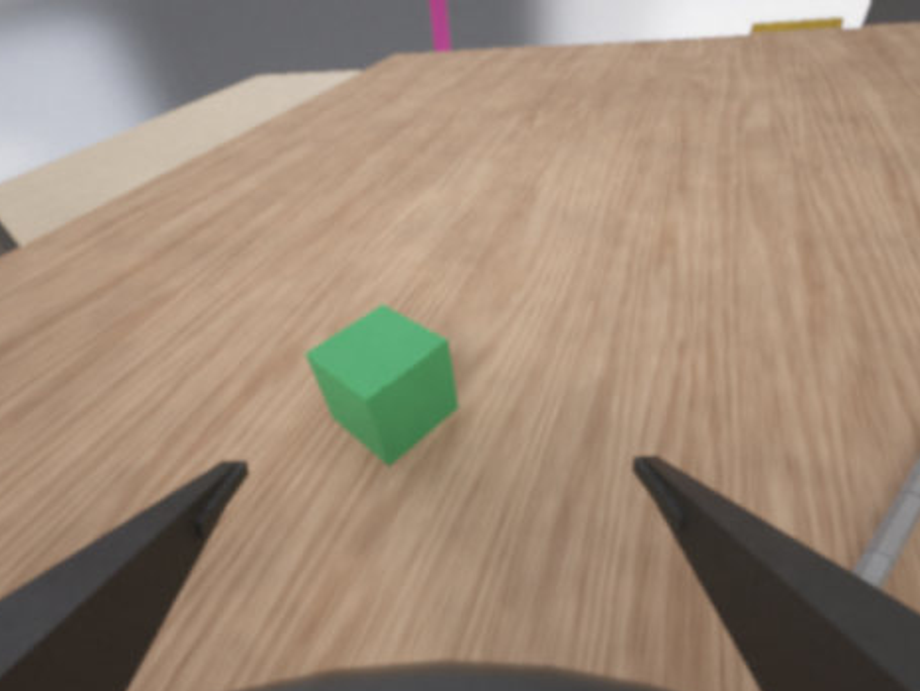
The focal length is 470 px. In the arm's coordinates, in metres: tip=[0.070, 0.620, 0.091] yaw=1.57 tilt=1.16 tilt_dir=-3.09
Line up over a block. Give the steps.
Block: at (386, 381)
Going straight down, the gripper lands at: (470, 602)
Offset right in the picture ≈ -0.028 m
Offset up in the picture ≈ 0.073 m
Picture right, in the arm's axes = (cos(yaw), sin(yaw)) = (cos(1.57), sin(1.57)) = (0.001, 1.000)
Picture up, in the arm's axes = (-sin(yaw), cos(yaw)) = (-1.000, 0.001)
Move = offset right · picture right + offset up · picture up = -0.028 · (0.001, 1.000) + 0.073 · (-1.000, 0.001) = (-0.073, -0.028) m
Target = tip + move = (0.070, 0.620) + (-0.073, -0.028) = (-0.003, 0.592) m
Distance to move = √((-0.073)² + (-0.028)²) = 0.078 m
Lined up to begin with (within 0.02 m)? 0.078 ≥ 0.02, so no
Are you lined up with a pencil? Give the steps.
Pencil: at (919, 488)
Going straight down, the gripper lands at: (470, 602)
Offset right in the picture ≈ 0.176 m
Offset up in the picture ≈ 0.027 m
Picture right, in the arm's axes = (cos(yaw), sin(yaw)) = (cos(1.57), sin(1.57)) = (0.001, 1.000)
Picture up, in the arm's axes = (-sin(yaw), cos(yaw)) = (-1.000, 0.001)
Move = offset right · picture right + offset up · picture up = 0.176 · (0.001, 1.000) + 0.027 · (-1.000, 0.001) = (-0.027, 0.176) m
Target = tip + move = (0.070, 0.620) + (-0.027, 0.176) = (0.043, 0.796) m
Distance to move = √((-0.027)² + 0.176²) = 0.178 m
Lined up (within 0.02 m)? 0.178 ≥ 0.02, so no
